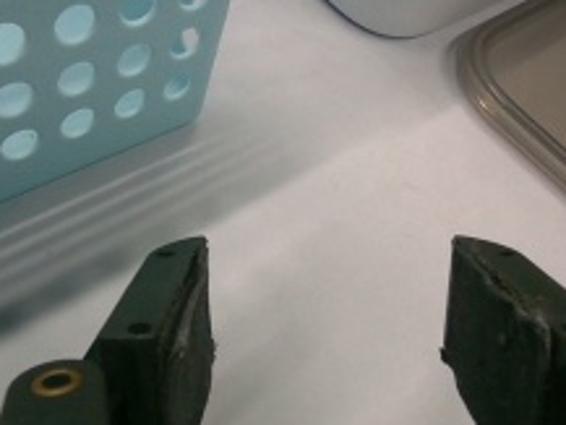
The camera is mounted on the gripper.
Query: I want the one farther from the camera, the surface at (x=105, y=350) or the surface at (x=269, y=199).
Result: surface at (x=269, y=199)
Query: If you stretched a string from the surface at (x=293, y=282) straight to the surface at (x=543, y=139), how long would it be in cm?
Result: 11.8
Query: please estimate depth for the surface at (x=543, y=139)
(in cm)
Result: 21.1
Query: Which is the more distant of the surface at (x=24, y=329) and the surface at (x=217, y=76)?
Result: surface at (x=217, y=76)
Query: How far away from the viewer does the surface at (x=293, y=282) sit in cm?
Result: 15.8
